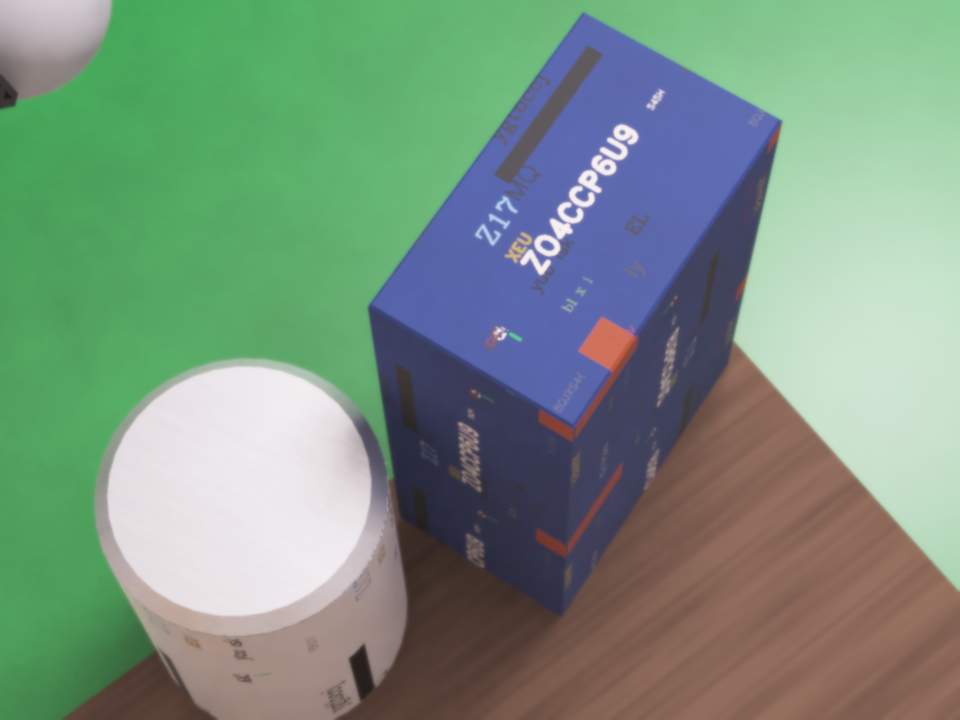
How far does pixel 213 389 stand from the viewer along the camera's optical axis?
56.5 cm

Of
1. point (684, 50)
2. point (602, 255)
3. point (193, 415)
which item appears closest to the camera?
point (602, 255)

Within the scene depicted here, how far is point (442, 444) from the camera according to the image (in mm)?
580

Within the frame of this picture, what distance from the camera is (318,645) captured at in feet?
1.869

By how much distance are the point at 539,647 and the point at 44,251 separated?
0.203 m

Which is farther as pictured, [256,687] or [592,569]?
[592,569]

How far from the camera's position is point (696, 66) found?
2.383 ft

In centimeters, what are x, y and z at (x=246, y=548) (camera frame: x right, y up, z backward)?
(-5.8, -4.7, -54.9)

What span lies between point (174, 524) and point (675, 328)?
0.135 meters

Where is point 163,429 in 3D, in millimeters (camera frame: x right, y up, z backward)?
(-80, -18, -561)

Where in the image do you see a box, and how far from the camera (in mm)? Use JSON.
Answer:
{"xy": [570, 308], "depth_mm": 522}

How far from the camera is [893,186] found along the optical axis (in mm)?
708

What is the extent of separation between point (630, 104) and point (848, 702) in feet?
0.664

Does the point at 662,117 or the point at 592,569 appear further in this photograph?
the point at 592,569

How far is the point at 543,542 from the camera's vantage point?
23.64 inches

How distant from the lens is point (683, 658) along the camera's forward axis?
0.649 meters

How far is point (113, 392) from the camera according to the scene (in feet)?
2.247

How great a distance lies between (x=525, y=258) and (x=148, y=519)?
116 mm
